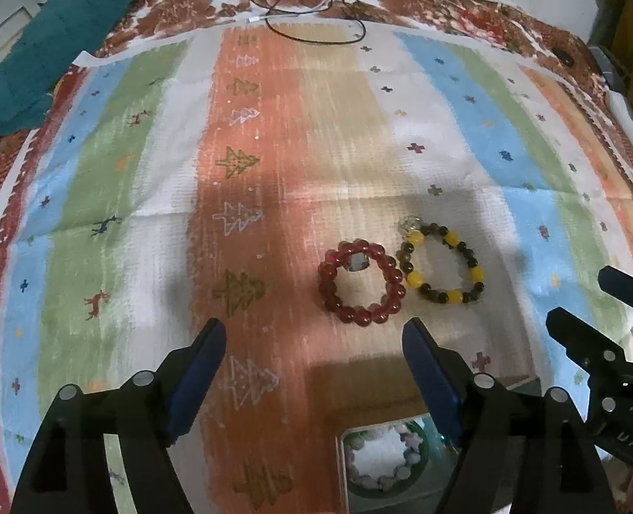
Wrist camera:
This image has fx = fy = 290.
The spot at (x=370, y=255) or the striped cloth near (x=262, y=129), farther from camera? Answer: the striped cloth near (x=262, y=129)
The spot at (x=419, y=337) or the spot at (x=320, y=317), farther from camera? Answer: the spot at (x=320, y=317)
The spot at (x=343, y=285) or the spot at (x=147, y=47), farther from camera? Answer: the spot at (x=147, y=47)
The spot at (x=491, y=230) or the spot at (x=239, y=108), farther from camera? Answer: the spot at (x=239, y=108)
